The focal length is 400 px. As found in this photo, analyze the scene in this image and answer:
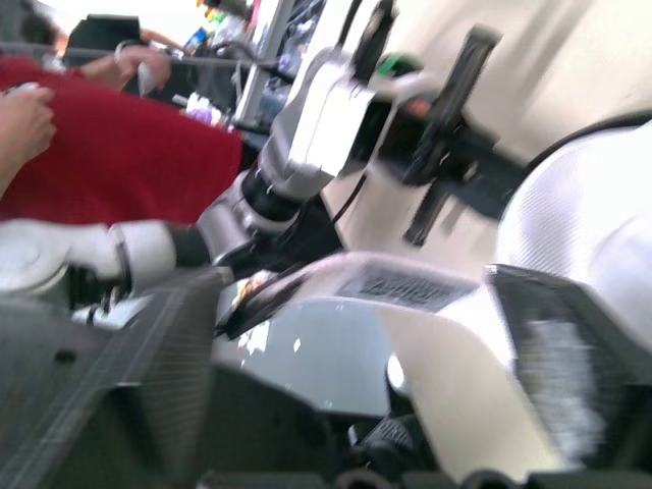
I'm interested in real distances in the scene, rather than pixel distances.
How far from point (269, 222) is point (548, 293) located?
29.7cm

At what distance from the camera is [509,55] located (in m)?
0.260

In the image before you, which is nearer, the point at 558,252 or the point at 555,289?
the point at 555,289

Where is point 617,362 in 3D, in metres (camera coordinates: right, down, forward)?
(0.046, 0.018, 0.063)

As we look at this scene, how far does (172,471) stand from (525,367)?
7.2 cm

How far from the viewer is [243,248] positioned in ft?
1.173

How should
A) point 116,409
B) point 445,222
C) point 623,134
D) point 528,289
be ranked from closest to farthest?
point 116,409 → point 528,289 → point 623,134 → point 445,222

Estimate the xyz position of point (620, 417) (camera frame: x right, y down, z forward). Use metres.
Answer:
(0.047, 0.027, 0.063)

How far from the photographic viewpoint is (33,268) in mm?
273

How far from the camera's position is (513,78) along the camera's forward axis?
25.3cm

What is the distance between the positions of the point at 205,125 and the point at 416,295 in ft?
2.824

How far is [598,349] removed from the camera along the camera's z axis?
2.60 inches

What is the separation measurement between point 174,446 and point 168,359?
0.051 feet

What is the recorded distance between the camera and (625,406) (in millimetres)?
63

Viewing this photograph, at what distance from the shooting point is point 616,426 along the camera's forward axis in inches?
2.52

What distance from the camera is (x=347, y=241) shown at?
0.405 metres

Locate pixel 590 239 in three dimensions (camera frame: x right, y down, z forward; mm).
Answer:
(107, -4, 160)

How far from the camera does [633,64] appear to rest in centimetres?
18.9

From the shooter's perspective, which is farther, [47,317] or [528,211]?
[47,317]

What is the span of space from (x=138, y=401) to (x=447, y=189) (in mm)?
199

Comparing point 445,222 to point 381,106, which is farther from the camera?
point 445,222

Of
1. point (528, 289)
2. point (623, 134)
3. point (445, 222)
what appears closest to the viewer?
point (528, 289)

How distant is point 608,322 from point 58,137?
90.2cm
